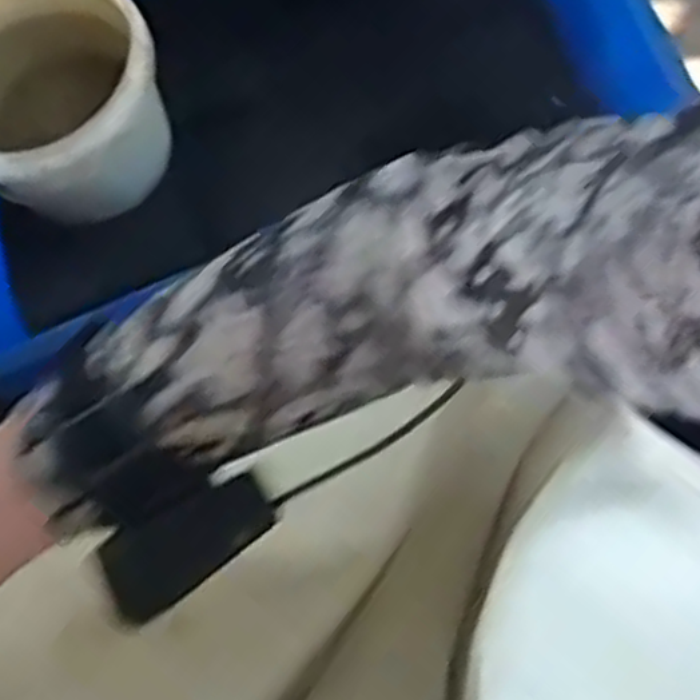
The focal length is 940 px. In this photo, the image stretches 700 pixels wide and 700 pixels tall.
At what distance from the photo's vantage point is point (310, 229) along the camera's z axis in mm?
331

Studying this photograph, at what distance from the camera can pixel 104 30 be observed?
69.1 centimetres

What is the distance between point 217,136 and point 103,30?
0.383ft

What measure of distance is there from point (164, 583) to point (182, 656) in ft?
0.288

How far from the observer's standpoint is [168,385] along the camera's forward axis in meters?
0.349

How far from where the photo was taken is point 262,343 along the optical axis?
33.5 cm

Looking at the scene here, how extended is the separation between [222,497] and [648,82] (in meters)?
0.404

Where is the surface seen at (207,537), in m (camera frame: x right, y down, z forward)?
(-0.056, 0.072, 0.378)

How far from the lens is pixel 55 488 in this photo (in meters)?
0.356

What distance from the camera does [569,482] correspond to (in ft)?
0.979

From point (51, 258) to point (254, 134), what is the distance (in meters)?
0.192

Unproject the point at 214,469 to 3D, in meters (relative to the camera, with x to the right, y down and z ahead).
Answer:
(-0.054, 0.046, 0.380)

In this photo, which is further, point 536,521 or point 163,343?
point 163,343

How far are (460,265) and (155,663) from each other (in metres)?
0.255

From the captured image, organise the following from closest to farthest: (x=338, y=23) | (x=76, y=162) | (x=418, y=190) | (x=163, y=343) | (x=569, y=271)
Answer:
1. (x=569, y=271)
2. (x=418, y=190)
3. (x=163, y=343)
4. (x=76, y=162)
5. (x=338, y=23)

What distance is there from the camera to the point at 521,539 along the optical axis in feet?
1.016

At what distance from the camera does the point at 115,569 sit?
14.21 inches

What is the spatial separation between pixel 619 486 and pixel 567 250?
67mm

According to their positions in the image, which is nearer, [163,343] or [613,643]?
[613,643]

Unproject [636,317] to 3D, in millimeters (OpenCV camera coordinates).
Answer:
(71, -8, 232)

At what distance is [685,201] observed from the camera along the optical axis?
0.220 meters

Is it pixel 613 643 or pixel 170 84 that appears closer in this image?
pixel 613 643

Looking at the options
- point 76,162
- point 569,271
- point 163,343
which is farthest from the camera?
point 76,162
